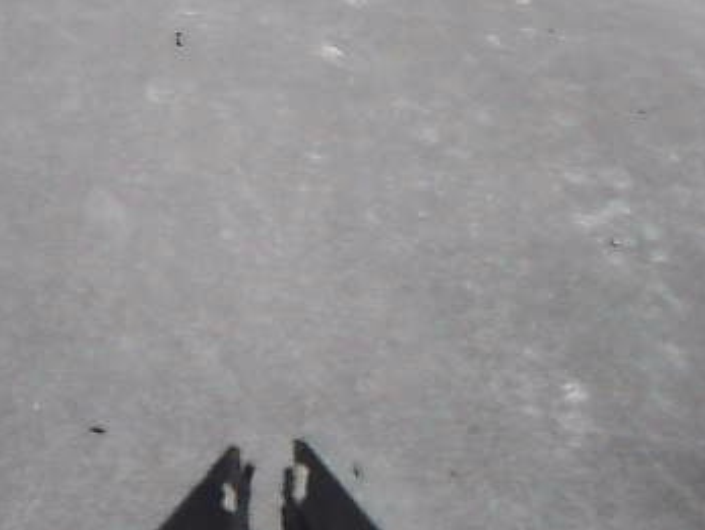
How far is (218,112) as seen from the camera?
401 mm

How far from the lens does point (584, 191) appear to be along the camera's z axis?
415mm

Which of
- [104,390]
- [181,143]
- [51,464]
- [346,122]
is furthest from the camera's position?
[346,122]

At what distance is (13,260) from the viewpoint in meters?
0.30

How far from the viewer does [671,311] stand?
357 mm

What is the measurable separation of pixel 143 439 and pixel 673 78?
15.69 inches

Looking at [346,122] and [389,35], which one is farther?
[389,35]

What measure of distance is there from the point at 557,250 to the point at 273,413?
0.504ft

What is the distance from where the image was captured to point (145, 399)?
10.37 inches

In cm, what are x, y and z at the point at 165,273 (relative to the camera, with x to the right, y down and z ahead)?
(-6.4, 0.3, 31.0)

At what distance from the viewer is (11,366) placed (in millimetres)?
261

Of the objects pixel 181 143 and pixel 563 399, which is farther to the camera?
pixel 181 143

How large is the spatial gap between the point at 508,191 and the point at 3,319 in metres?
0.22

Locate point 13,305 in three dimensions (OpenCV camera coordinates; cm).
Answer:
(-10.6, 1.3, 28.0)

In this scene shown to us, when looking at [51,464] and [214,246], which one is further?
[214,246]

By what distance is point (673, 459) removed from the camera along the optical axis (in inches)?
11.65

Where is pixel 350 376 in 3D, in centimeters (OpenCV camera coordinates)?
(-0.1, 3.5, 29.1)

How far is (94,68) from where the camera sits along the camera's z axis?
40.7 centimetres

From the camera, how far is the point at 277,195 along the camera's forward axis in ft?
1.18

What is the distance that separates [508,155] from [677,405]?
150 millimetres

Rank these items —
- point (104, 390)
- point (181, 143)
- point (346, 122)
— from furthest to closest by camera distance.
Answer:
point (346, 122), point (181, 143), point (104, 390)

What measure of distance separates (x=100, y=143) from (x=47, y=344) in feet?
0.38

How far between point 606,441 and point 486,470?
4.5cm
